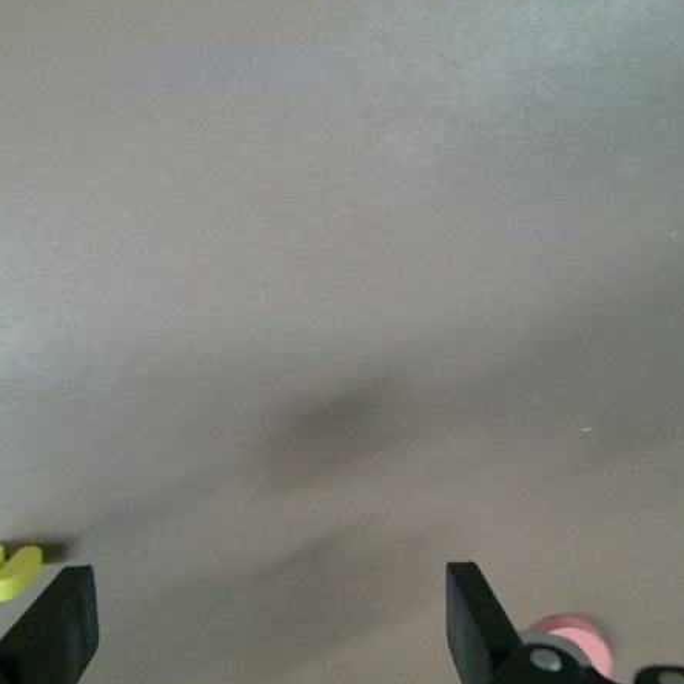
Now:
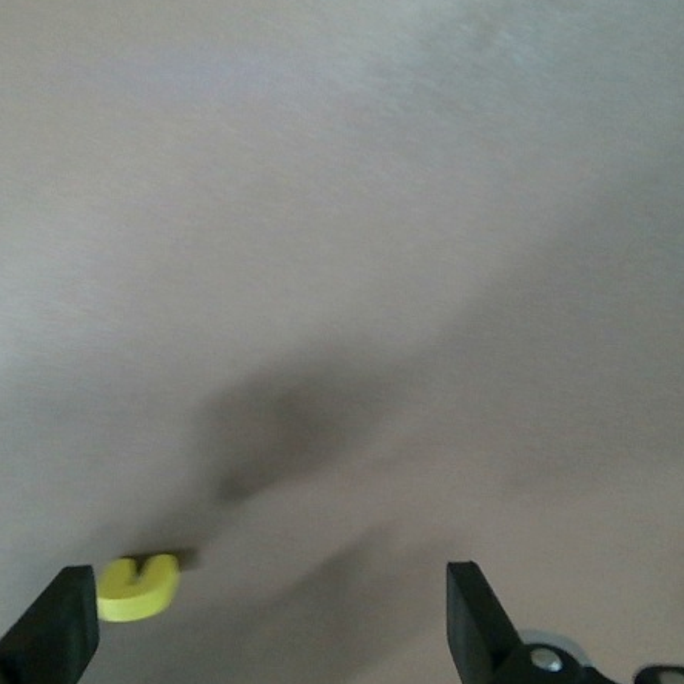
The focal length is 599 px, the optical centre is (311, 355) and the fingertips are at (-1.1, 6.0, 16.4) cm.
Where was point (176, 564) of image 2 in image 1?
[41, 556]
